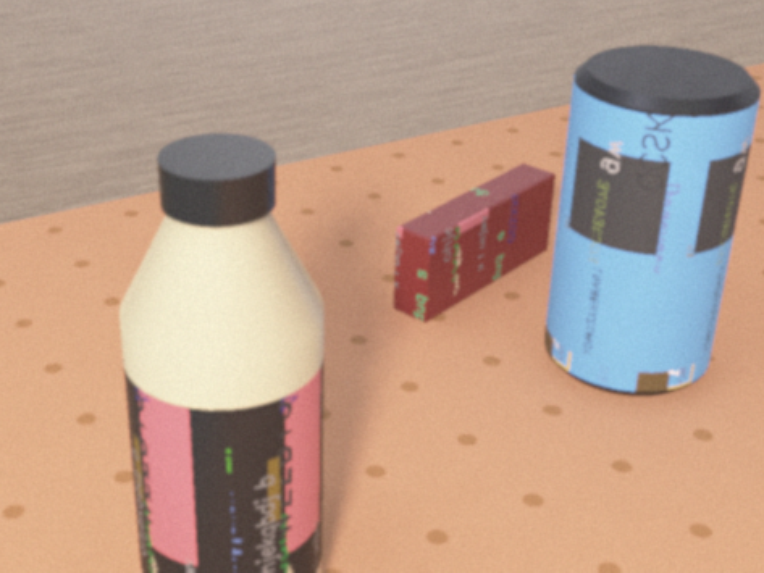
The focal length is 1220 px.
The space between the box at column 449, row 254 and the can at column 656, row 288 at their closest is 4 cm.
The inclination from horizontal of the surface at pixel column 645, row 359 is 90 deg.
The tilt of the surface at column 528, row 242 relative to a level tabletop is 90 deg.
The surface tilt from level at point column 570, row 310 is 90 deg.
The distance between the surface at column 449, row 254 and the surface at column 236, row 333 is 22 cm.
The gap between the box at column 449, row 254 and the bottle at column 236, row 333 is 15 cm.
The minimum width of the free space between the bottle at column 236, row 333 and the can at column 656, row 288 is 14 cm.
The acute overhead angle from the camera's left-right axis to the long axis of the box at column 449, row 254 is 50 deg.
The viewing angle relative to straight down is 61 deg.
